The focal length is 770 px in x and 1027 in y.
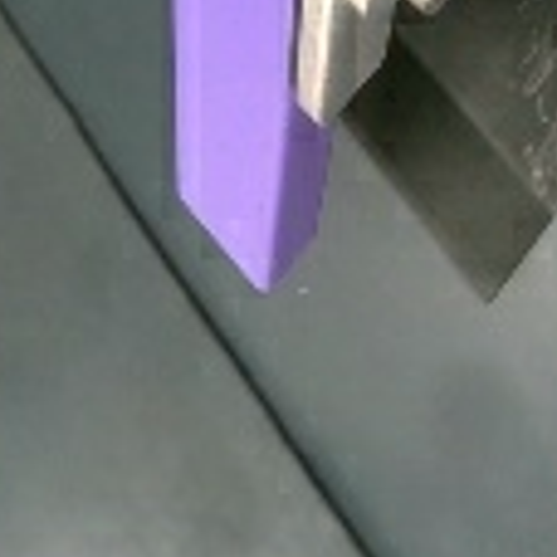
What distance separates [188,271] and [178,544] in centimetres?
10.3

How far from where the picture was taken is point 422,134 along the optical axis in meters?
0.315

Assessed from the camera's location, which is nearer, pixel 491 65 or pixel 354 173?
pixel 491 65

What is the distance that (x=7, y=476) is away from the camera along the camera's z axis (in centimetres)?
37.0

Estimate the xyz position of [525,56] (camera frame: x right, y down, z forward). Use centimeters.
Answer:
(9.8, -6.7, 30.6)

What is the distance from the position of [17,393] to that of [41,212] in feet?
0.238

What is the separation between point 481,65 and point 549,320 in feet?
0.276

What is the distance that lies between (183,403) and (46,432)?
0.068 m

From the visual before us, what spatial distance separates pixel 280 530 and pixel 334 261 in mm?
98

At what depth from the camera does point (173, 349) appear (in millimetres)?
391

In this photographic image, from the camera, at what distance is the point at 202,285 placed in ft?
1.328

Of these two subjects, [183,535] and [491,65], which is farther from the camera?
[183,535]

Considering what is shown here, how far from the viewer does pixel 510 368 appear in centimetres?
33.9

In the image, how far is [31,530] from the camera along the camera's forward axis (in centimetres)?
36.6

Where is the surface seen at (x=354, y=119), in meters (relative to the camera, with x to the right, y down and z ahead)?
(0.031, -0.049, 0.313)

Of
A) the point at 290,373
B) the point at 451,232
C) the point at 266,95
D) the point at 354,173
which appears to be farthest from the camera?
the point at 290,373

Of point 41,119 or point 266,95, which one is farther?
point 41,119

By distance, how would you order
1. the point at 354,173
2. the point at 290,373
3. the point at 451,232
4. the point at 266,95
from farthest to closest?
the point at 290,373, the point at 354,173, the point at 451,232, the point at 266,95

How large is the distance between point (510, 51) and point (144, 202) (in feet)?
0.661

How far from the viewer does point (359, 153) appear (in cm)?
35.2

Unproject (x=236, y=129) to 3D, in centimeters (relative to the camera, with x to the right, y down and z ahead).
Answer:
(-0.9, -2.4, 16.2)

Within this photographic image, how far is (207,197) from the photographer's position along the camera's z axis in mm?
186

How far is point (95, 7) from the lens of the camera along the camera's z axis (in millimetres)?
406
